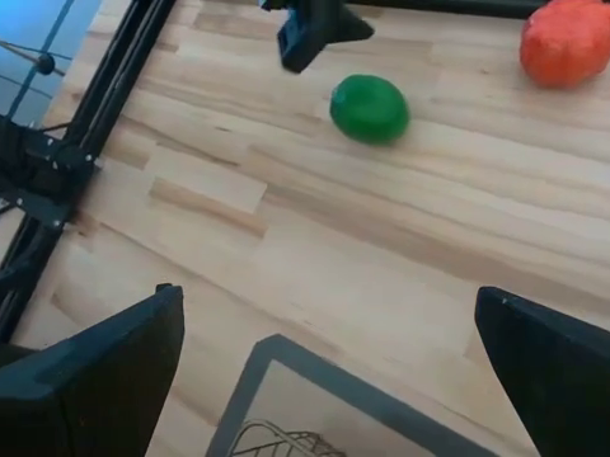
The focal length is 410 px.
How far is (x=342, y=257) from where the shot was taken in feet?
1.440

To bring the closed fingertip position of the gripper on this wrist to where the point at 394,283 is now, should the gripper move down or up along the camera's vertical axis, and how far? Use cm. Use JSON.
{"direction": "down", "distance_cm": 3.5}

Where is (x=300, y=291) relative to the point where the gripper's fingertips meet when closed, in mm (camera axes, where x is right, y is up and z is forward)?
(-14, -49, 337)

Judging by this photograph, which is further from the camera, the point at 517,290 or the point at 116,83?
the point at 116,83

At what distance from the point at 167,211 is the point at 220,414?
0.266 metres

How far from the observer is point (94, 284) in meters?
0.566

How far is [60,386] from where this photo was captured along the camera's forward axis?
0.189ft

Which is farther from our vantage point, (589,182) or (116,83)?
(116,83)

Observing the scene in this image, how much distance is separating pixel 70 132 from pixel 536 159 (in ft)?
2.117

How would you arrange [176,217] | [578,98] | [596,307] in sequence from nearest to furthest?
[596,307], [578,98], [176,217]

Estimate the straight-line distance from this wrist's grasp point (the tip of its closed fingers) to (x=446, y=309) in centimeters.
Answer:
30.8

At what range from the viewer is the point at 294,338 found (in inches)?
17.13

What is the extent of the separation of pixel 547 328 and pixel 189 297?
463mm

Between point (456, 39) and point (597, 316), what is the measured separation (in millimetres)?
312

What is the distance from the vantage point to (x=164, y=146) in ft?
1.916

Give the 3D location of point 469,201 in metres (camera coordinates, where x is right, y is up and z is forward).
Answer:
(0.161, 0.027, 0.404)

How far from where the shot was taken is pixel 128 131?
623 millimetres

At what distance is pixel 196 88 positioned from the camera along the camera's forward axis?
23.29 inches

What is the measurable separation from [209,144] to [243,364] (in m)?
0.290

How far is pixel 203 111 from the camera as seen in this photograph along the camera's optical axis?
1.880ft

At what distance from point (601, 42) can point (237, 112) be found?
15.57 inches

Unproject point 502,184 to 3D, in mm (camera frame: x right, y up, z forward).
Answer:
(189, 42, 396)

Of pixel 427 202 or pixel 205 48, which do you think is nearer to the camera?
pixel 427 202

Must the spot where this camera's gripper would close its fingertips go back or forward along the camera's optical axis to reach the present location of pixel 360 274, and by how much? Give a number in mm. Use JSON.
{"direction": "forward", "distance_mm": 317}

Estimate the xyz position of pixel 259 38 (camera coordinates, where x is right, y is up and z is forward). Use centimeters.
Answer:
(-6.3, 26.2, 56.9)

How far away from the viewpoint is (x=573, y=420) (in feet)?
0.248

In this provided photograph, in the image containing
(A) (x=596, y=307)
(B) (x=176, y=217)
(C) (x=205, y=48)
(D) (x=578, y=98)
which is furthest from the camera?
(C) (x=205, y=48)
